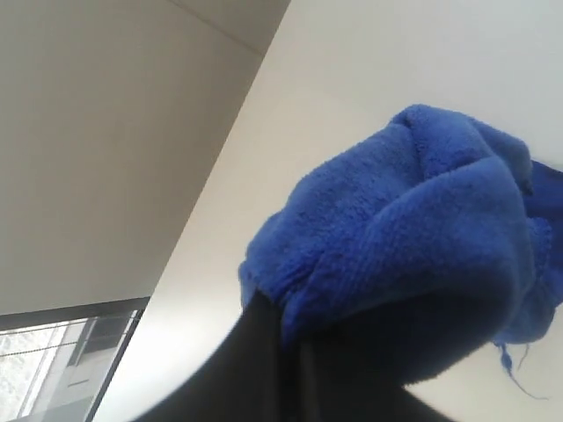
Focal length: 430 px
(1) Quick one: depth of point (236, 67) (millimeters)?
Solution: Estimated at 714 mm.
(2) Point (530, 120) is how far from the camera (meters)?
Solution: Approximately 0.429 m.
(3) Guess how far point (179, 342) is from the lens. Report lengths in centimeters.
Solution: 67.0 cm, roughly.
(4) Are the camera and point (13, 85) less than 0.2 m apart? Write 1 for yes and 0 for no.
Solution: 0
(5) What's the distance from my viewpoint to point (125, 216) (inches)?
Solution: Estimated at 31.1 in.
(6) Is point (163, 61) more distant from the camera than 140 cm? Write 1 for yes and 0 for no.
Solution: 0
